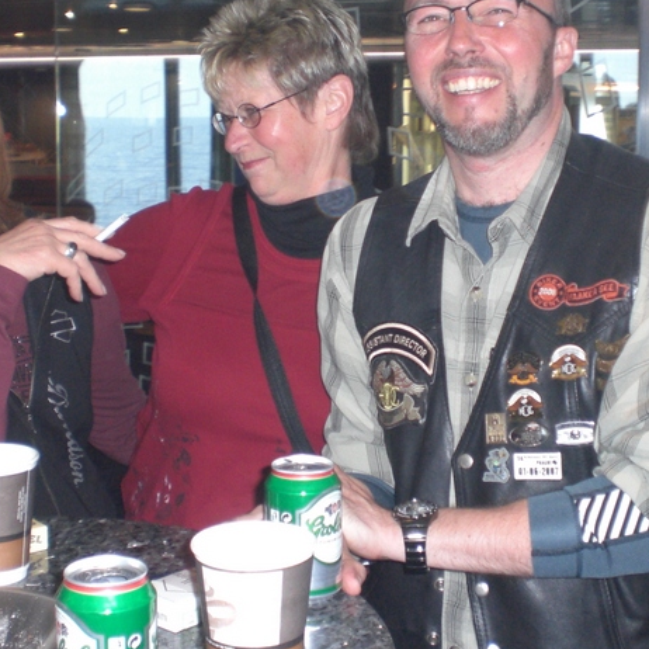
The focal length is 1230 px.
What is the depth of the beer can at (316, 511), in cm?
107.3
